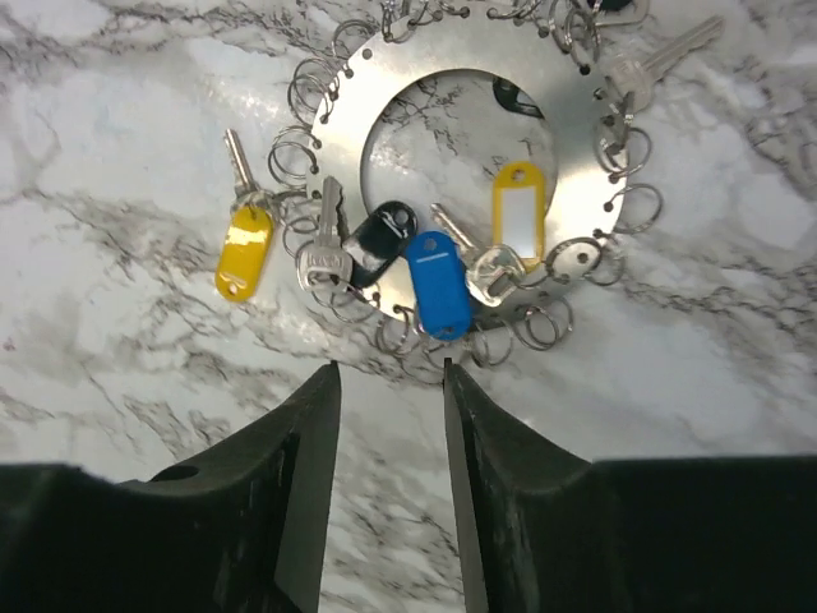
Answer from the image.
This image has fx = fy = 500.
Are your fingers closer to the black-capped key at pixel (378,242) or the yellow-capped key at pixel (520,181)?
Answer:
the black-capped key
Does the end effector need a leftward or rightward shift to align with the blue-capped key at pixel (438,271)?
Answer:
right
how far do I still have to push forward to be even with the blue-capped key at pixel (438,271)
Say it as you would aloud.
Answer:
seven centimetres
